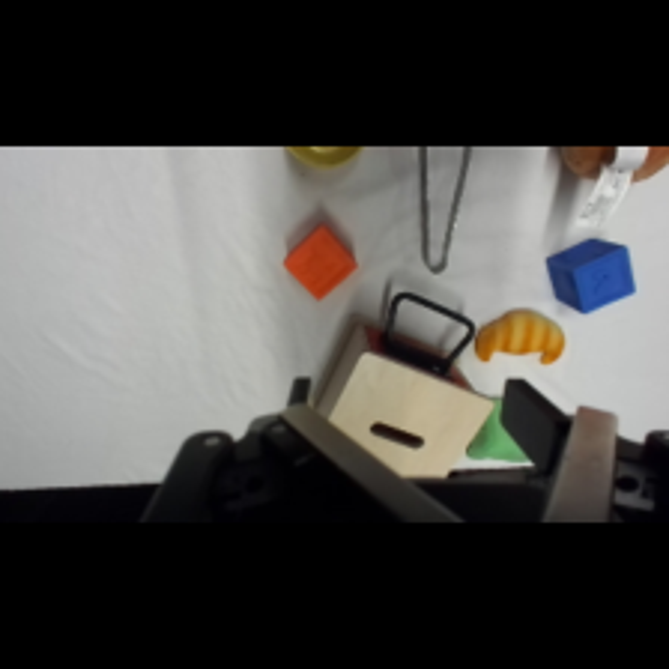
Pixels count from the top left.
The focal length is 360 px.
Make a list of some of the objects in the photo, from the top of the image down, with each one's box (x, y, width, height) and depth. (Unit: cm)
orange cube: [284, 224, 74, 75]; 37.6 cm
blue cube: [547, 239, 89, 75]; 38.7 cm
toy croissant: [475, 311, 89, 53]; 44.1 cm
wooden box: [314, 326, 179, 152]; 38.2 cm
green object: [469, 400, 63, 63]; 49.6 cm

